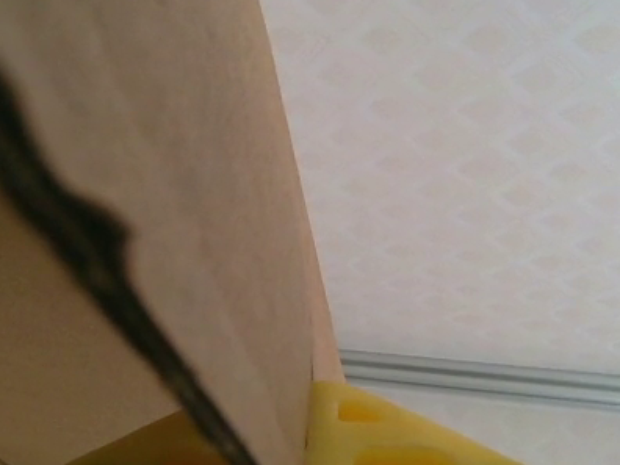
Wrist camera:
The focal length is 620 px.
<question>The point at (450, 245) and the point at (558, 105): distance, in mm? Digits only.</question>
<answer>196</answer>
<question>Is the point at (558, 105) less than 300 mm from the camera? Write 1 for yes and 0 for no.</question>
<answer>0</answer>
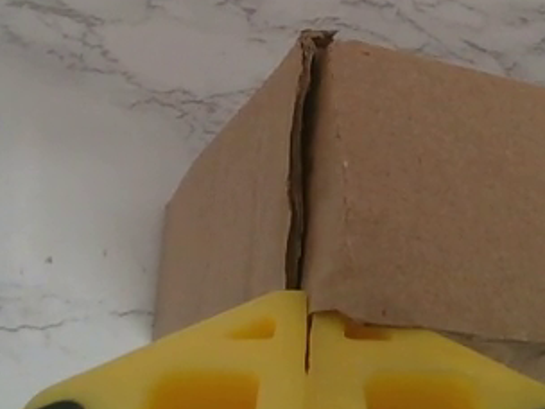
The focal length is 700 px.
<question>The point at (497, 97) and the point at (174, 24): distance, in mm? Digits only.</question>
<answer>170</answer>
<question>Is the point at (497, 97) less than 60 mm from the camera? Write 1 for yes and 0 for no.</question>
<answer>0</answer>
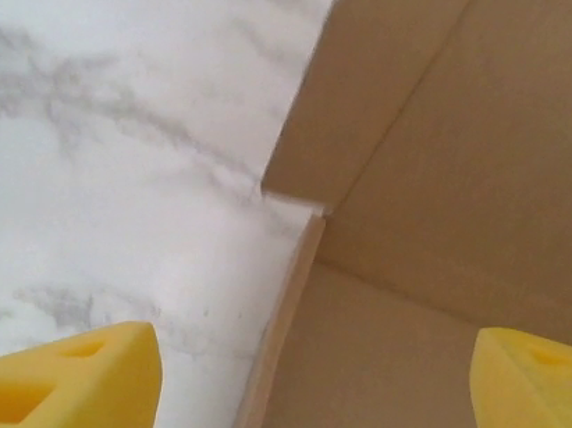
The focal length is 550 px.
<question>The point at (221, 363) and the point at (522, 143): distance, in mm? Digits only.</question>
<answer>184</answer>
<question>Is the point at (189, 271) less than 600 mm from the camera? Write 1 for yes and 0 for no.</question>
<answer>1</answer>
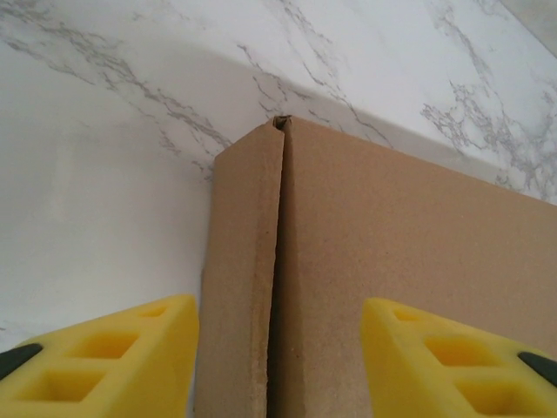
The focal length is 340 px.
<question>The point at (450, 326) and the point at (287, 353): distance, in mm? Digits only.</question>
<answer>57</answer>
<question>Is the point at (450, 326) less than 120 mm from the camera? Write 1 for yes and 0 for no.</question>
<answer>1</answer>
